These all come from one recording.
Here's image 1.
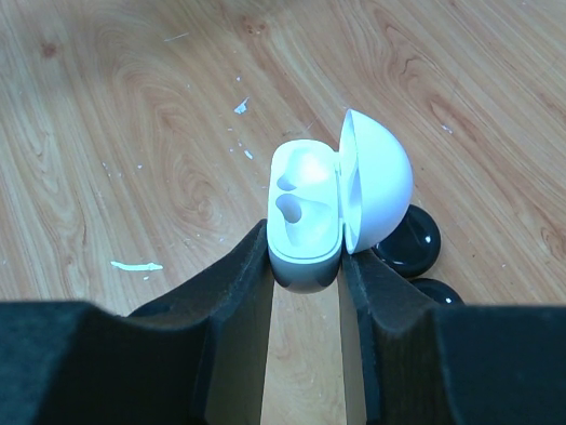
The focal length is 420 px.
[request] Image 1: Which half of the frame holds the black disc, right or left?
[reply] Right
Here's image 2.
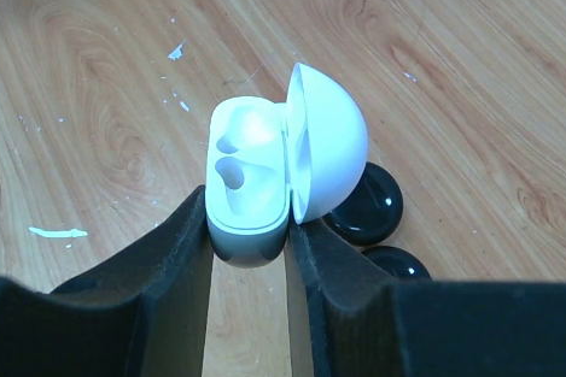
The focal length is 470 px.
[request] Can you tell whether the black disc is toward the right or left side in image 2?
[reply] Right
